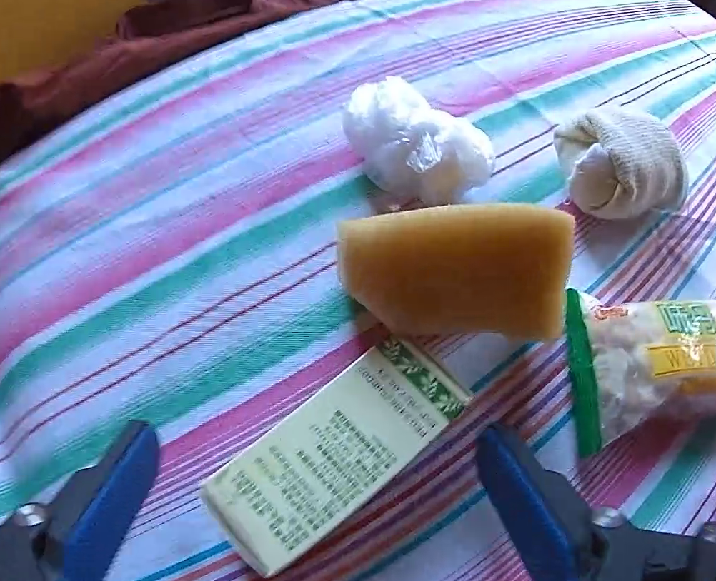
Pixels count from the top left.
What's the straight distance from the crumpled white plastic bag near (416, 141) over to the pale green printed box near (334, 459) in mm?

My estimate is 116 millimetres.

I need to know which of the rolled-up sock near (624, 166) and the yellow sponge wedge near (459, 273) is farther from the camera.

The rolled-up sock lies farther out.

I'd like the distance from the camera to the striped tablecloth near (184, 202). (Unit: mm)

Close to 183 millimetres.

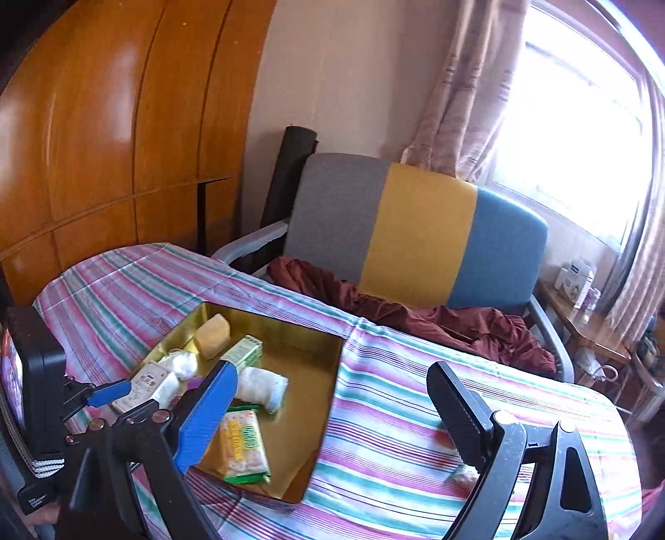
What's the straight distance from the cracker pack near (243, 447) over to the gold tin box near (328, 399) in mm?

My estimate is 153 millimetres.

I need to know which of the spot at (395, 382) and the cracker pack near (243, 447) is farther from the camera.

The spot at (395, 382) lies farther out.

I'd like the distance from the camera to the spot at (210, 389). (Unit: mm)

Close to 86 millimetres.

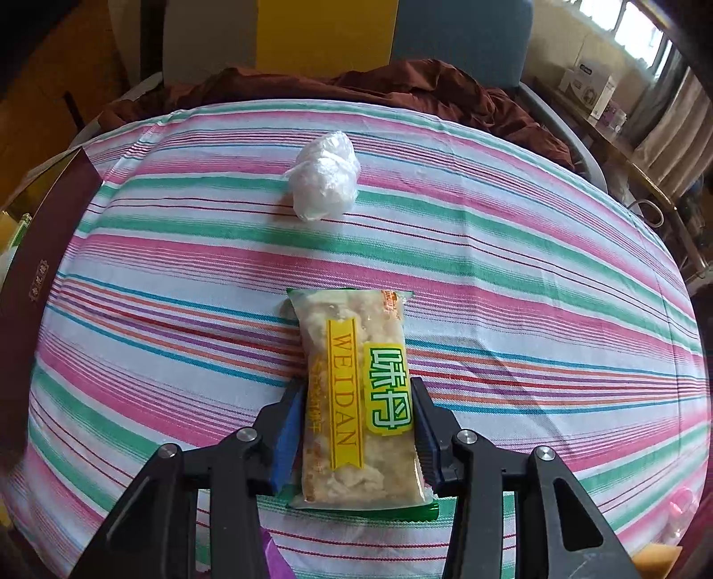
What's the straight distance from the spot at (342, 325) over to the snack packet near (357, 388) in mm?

My estimate is 27 millimetres.

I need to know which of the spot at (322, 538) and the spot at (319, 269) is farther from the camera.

The spot at (319, 269) lies farther out.

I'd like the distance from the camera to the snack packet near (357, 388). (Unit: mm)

Close to 101 millimetres.

